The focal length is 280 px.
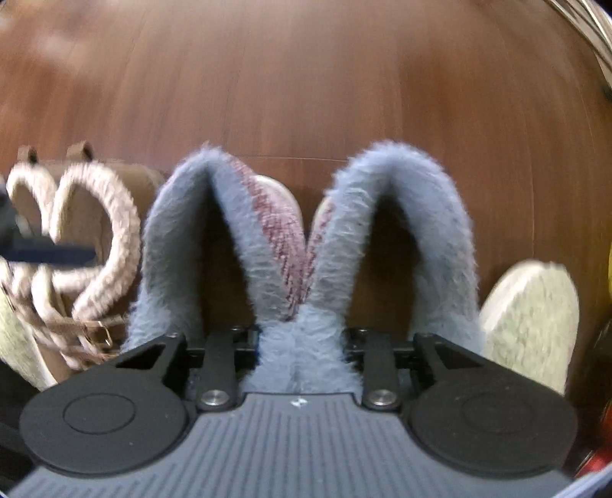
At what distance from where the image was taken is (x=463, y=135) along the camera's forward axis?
0.181 m

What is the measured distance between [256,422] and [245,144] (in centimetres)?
19.5

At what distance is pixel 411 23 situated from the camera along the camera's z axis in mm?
178

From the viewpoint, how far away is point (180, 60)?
206 mm

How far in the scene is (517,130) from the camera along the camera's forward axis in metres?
0.174

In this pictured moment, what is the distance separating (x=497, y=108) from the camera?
6.90 inches

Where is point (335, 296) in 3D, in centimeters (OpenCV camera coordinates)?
(1.3, 1.6, 8.7)

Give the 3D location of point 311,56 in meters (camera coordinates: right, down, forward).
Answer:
(0.014, -0.154, 0.192)

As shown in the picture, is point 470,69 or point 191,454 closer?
point 191,454

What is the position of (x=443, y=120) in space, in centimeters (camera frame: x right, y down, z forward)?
(11.7, -9.8, 18.2)

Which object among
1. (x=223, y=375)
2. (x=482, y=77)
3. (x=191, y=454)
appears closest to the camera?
(x=191, y=454)

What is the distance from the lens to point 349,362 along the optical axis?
0.076 meters

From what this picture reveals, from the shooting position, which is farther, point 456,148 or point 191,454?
point 456,148

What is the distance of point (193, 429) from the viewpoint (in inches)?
1.82

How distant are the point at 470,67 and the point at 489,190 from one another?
0.115 meters

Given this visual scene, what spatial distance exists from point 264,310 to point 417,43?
247 mm

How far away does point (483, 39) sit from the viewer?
170mm

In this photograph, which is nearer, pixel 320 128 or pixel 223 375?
pixel 223 375

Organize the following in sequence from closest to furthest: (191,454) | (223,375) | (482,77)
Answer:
(191,454), (223,375), (482,77)

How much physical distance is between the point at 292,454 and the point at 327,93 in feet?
0.718

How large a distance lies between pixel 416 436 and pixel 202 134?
231 millimetres

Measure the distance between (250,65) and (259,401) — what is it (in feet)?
0.771

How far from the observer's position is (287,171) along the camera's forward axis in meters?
0.202
